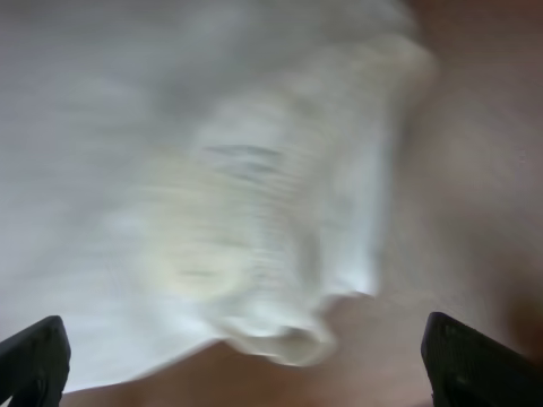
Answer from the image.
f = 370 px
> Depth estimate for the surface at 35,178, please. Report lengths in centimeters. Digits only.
17.3
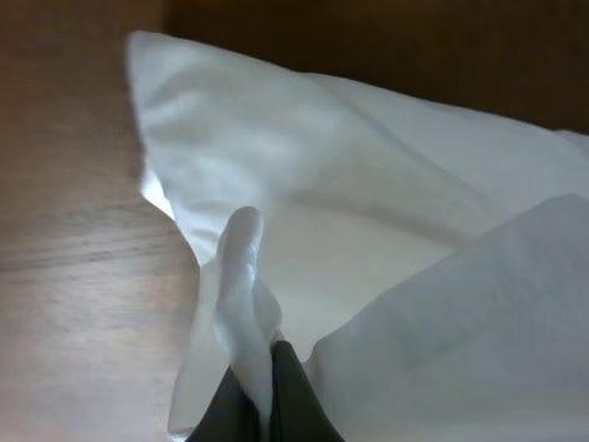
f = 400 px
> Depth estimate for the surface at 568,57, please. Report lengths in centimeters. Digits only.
16.9
